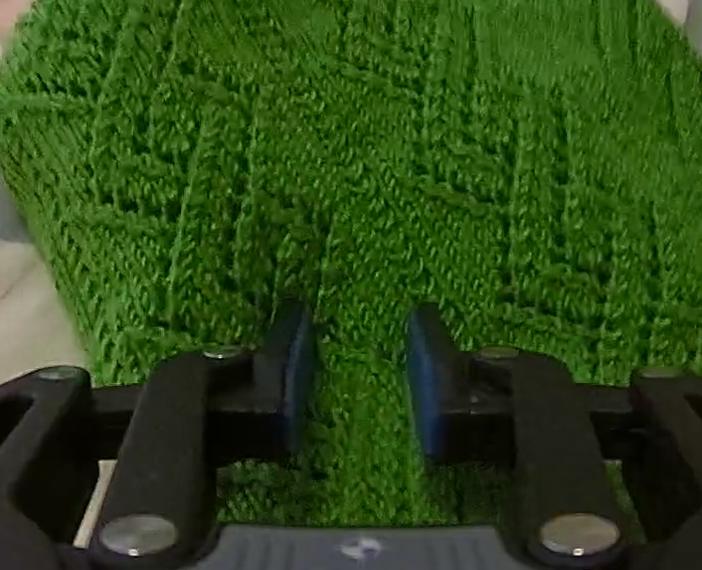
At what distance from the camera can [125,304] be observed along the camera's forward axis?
0.494 feet

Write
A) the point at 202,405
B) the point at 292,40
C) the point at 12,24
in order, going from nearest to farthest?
the point at 202,405
the point at 292,40
the point at 12,24

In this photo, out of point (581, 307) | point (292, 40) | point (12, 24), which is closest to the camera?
point (581, 307)

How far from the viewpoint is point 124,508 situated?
0.07 m

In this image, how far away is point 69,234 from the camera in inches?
6.48

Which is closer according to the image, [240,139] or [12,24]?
[240,139]

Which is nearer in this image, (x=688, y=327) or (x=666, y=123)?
(x=688, y=327)

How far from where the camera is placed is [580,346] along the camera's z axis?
153 mm

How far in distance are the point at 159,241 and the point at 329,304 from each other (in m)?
0.04

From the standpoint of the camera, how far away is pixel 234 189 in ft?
0.53

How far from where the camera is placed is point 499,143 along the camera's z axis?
176mm

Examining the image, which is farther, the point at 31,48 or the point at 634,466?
the point at 31,48

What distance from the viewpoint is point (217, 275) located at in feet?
0.50

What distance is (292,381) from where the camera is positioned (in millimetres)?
110

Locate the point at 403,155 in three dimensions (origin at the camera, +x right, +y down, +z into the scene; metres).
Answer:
(0.012, -0.030, 0.172)

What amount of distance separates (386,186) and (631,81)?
0.09 m

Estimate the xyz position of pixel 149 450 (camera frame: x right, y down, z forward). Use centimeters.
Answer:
(-2.2, 1.9, 7.9)

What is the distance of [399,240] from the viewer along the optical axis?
16.2cm

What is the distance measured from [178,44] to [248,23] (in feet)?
0.07

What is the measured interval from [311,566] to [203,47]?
0.14 metres

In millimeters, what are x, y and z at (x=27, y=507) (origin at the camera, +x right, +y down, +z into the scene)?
(-34, 25, 74)

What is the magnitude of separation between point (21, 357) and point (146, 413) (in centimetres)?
10.8

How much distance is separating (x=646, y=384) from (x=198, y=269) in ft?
0.31
